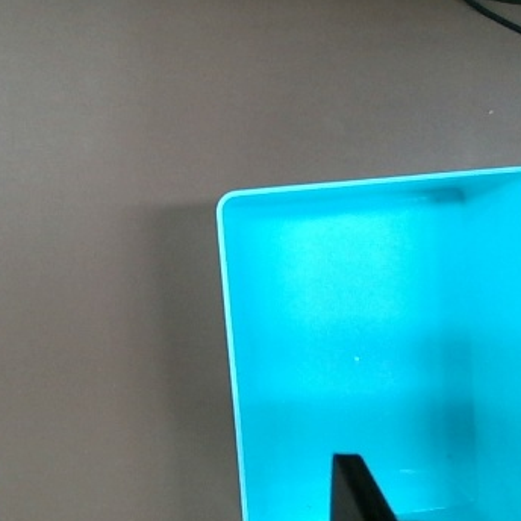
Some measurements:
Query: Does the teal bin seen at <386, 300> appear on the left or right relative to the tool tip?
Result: right
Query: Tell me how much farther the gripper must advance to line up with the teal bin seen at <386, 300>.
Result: roughly 14.1 inches
